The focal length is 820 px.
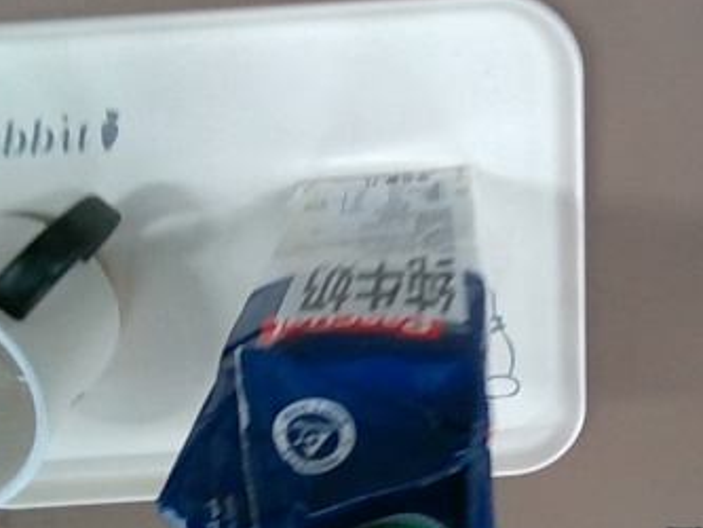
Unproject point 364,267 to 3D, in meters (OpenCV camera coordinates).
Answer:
(0.004, 0.001, 0.233)

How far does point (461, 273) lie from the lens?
22.8 cm

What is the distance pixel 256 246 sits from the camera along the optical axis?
14.30 inches

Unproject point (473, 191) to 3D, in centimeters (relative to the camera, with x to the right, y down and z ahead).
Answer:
(5.2, -3.1, 33.9)

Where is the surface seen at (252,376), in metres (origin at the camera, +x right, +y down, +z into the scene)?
(-0.021, 0.024, 0.183)

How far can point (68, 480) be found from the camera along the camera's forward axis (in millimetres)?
416

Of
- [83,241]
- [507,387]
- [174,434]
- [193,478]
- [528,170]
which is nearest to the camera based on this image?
[193,478]

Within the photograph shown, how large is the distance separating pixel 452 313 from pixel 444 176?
0.476 ft

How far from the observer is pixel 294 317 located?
201 millimetres

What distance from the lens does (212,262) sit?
368 mm

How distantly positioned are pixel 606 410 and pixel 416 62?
18.8 cm

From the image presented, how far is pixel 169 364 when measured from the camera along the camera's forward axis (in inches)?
15.30

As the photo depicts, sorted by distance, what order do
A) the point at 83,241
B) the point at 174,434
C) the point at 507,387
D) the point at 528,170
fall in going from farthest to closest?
1. the point at 174,434
2. the point at 507,387
3. the point at 528,170
4. the point at 83,241

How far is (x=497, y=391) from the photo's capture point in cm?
37.5

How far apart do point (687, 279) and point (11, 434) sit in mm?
291

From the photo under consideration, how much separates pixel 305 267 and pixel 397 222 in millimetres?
45

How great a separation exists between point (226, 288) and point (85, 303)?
58 mm

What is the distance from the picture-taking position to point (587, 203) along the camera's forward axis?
0.344m

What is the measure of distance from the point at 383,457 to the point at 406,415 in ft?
0.033

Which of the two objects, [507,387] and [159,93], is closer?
[159,93]

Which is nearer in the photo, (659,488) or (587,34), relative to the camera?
(587,34)

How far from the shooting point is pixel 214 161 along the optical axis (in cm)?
35.2

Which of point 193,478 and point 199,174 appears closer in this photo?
point 193,478
